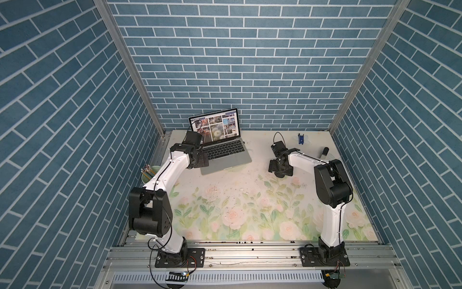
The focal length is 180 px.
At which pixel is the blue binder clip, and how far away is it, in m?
(301, 138), 1.174 m
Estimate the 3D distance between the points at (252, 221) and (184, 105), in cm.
77.6
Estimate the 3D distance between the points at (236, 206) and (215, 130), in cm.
48.2
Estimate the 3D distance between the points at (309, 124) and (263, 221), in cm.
73.6
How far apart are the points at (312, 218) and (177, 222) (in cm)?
65.0
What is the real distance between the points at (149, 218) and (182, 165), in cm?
18.4
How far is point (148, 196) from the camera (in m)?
0.480
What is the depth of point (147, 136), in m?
1.091
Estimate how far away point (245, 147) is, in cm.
114.0
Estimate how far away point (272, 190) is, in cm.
95.4
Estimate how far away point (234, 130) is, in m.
1.151
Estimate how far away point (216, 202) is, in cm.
91.0
